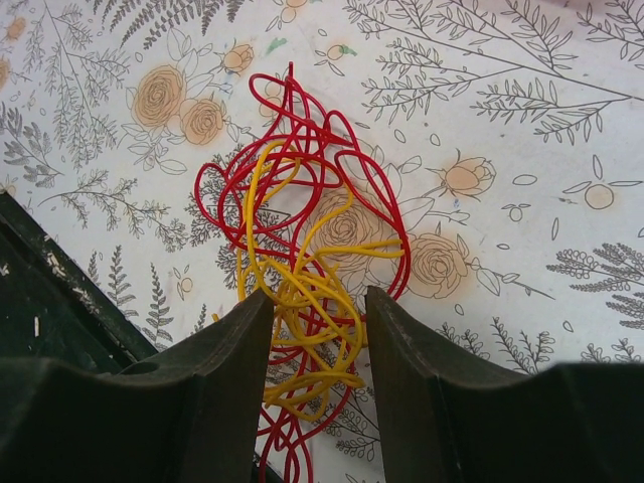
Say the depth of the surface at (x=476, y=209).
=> 158 millimeters.
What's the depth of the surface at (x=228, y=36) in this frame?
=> 220 millimeters.
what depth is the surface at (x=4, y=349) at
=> 258 millimeters.
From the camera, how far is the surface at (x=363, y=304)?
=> 170 millimeters.
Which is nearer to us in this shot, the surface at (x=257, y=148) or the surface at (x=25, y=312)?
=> The surface at (x=257, y=148).
